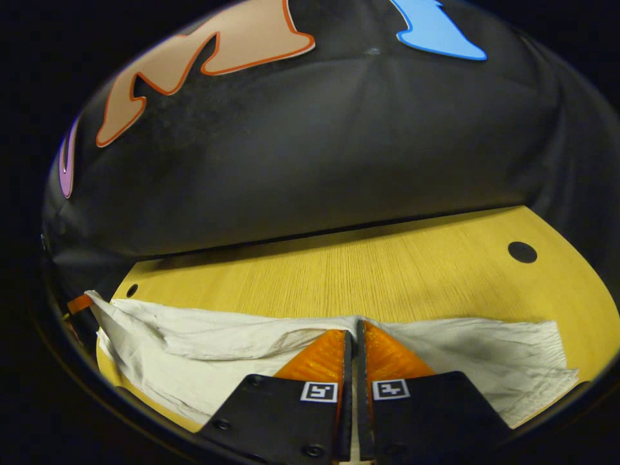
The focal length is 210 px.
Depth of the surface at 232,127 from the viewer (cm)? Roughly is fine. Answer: approx. 23 cm
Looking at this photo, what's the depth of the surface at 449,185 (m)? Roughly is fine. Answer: approx. 0.26 m
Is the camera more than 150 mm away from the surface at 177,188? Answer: yep
